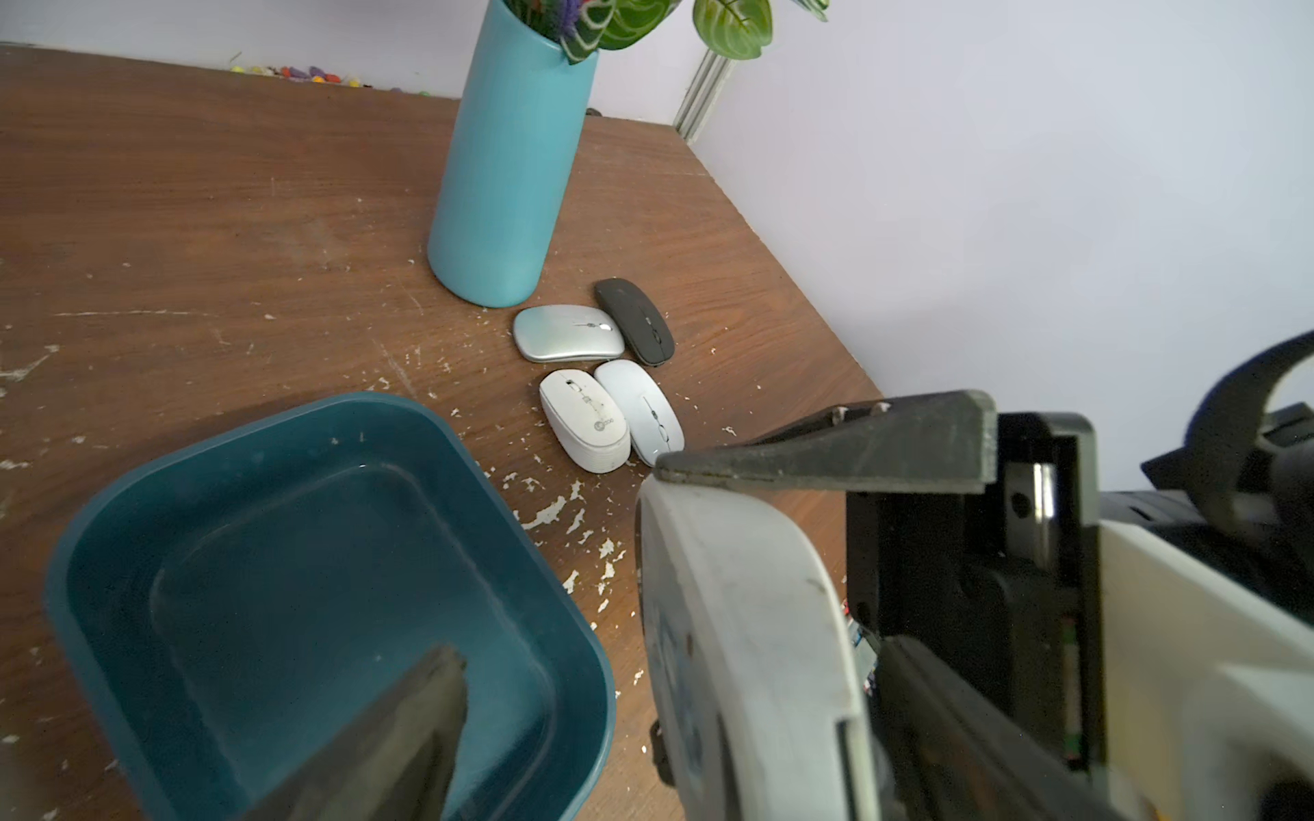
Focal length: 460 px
- Pulled directly away from the camera, would the black mouse at pixel (634, 319) lead the way ahead of the vase?
= yes
- If y increases upward from the bottom of the image, is the y of the vase minus the y of the silver mouse at pixel (569, 333) positive or negative?
= positive
- If this image loads line by line from the bottom up, which of the vase or the black mouse at pixel (634, 319) appears on screen first?
= the black mouse
- In the OpenGL convention, where the camera looks down the negative z axis, which object has the more negative z value, the black mouse at pixel (634, 319) or the vase?
= the black mouse
